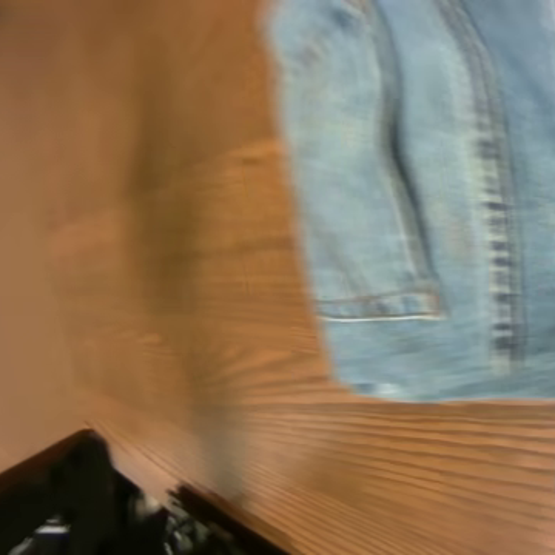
> How far apart are the jaw tips and the back pocket near x=376, y=269?
(1) 6 in
(2) 9 in
1
